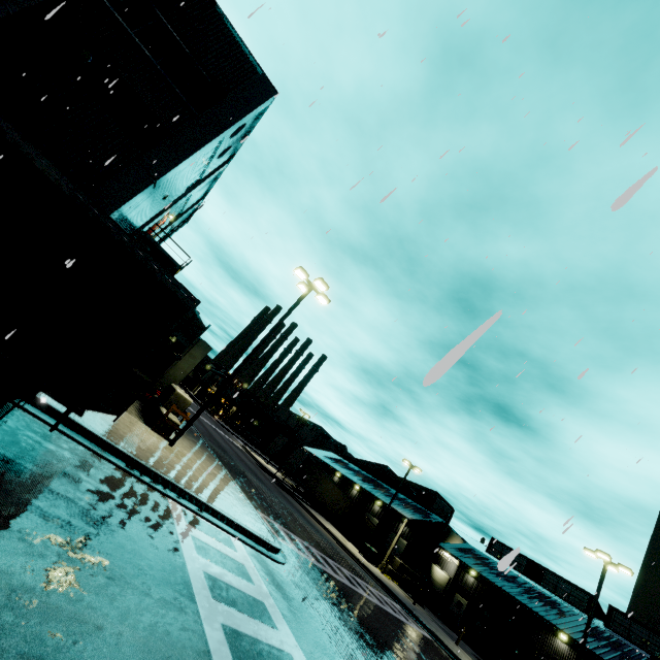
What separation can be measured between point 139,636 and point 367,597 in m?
16.7

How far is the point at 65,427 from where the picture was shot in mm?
8180

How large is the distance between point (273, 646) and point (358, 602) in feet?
33.9

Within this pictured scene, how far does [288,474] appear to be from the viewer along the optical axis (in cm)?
4175

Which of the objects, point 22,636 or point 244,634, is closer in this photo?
point 22,636

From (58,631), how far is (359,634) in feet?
34.2

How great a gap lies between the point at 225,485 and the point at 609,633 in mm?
37701

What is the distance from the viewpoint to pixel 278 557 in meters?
11.5

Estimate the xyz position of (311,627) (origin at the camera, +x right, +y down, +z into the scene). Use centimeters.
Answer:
(-46, 754, 837)

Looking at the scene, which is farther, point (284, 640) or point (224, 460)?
point (224, 460)

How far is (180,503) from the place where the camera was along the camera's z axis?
368 inches

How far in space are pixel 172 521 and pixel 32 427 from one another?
12.3 feet

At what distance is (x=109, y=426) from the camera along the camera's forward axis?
10109 mm

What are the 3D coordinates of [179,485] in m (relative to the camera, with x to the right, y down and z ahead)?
(-4.47, 4.62, 9.83)

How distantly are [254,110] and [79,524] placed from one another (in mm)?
16697

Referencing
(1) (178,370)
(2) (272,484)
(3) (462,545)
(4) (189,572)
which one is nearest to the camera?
(4) (189,572)

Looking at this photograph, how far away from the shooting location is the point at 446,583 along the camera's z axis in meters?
38.6

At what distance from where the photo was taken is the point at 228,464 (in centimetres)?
2342

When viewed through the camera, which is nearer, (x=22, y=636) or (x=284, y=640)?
(x=22, y=636)

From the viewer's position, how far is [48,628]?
11.2 ft

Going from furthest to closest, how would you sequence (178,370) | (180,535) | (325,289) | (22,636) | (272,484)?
(272,484)
(178,370)
(325,289)
(180,535)
(22,636)

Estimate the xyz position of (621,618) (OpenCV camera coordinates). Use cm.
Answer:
(2748, 2719, 3112)

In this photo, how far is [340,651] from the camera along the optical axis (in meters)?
8.34
